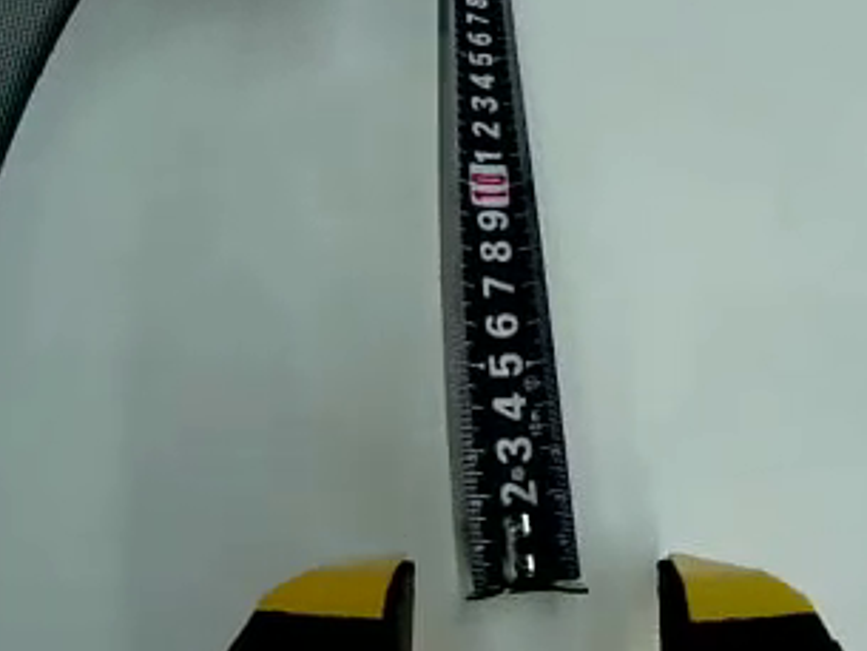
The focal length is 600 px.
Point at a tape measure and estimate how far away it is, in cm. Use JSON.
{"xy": [510, 464], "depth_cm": 12.5}
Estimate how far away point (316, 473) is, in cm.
14.1
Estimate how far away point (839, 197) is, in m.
0.171
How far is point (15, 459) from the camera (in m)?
0.139
